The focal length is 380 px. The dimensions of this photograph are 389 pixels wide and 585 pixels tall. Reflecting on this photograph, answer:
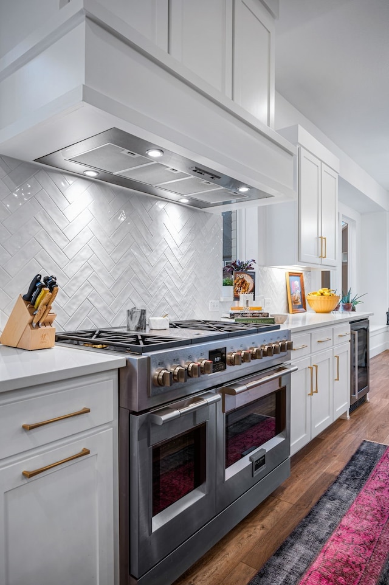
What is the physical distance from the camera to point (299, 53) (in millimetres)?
2986

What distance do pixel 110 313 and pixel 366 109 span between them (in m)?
3.58

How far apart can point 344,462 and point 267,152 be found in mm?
2066

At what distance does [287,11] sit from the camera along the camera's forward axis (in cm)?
253

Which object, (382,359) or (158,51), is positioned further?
(382,359)

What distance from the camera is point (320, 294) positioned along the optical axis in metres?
3.88

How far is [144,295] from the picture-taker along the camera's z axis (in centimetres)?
225

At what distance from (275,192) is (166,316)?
3.28 feet

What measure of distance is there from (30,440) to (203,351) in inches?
28.3

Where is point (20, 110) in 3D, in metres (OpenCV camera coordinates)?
(-0.66, -0.69, 1.46)

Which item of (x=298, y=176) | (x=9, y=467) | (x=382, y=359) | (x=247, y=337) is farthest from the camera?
(x=382, y=359)

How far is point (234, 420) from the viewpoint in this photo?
1.80m

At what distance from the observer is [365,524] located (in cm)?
190

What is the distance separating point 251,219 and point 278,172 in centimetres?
116

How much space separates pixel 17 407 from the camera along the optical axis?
102 cm

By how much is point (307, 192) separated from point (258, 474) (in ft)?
8.06

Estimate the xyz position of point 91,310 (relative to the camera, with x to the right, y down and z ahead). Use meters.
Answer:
(-0.52, 0.09, 1.96)

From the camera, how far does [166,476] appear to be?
56.6 inches

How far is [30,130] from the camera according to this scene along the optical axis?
1399 mm

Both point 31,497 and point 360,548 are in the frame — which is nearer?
point 31,497

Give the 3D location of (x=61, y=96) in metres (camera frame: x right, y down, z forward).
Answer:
(-0.44, -0.64, 1.26)

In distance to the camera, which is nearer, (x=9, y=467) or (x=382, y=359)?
(x=9, y=467)

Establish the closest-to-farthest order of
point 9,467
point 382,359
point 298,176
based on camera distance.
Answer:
point 9,467 < point 298,176 < point 382,359
